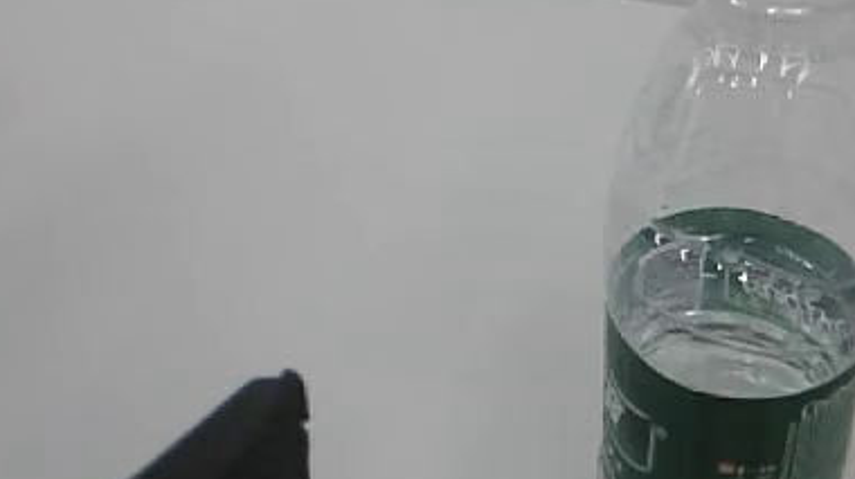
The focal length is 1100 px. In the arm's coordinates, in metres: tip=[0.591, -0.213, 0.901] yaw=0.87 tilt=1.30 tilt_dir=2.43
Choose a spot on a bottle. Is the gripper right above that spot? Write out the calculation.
Bottle: at (754, 358)
Going straight down, the gripper lands: below the picture
Offset right in the picture ≈ 0.038 m
Offset up in the picture ≈ 0.066 m
Picture right, in the arm's axes = (cos(yaw), sin(yaw)) = (cos(0.87), sin(0.87)) = (0.645, 0.764)
Picture up, in the arm's axes = (-sin(yaw), cos(yaw)) = (-0.764, 0.645)
Move = offset right × picture right + offset up × picture up = 0.038 × (0.645, 0.764) + 0.066 × (-0.764, 0.645) = (-0.026, 0.072) m
Target = tip + move = (0.591, -0.213) + (-0.026, 0.072) = (0.565, -0.141) m
Distance to move = √((-0.026)² + 0.072²) = 0.077 m
Lined up (within 0.02 m)? 0.077 ≥ 0.02, so no
